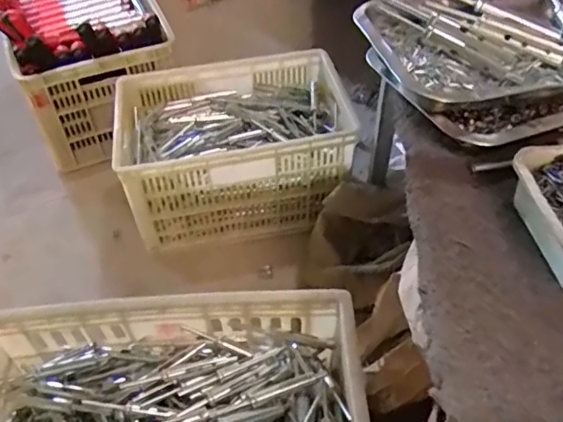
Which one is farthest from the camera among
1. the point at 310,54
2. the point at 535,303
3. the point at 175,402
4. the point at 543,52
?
the point at 310,54

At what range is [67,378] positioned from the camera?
0.711 m

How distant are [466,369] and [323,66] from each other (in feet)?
2.874

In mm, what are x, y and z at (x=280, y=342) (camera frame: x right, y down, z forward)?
(-2, 183, 745)

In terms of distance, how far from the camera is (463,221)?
1.393ft

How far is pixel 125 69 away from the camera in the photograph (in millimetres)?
1128

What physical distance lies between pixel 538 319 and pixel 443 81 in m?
0.225

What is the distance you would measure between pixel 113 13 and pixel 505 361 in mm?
1188

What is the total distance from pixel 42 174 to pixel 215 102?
0.446 meters

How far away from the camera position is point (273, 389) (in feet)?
2.256

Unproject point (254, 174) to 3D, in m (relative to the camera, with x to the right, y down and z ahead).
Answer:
(-0.051, -0.069, 1.005)

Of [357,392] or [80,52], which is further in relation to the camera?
[80,52]

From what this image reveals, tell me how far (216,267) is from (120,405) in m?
0.544

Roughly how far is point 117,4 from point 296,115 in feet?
1.726

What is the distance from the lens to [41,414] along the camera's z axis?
27.63 inches

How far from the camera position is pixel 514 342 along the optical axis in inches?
13.79

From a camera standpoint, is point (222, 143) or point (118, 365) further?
point (222, 143)

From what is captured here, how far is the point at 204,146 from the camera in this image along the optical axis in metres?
1.054

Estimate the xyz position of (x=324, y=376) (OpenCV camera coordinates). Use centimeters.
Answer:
(5.5, 21.4, 69.2)

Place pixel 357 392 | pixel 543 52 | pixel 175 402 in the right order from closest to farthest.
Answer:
pixel 543 52
pixel 357 392
pixel 175 402

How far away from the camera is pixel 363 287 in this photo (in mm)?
969

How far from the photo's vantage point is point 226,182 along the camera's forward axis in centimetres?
100.0
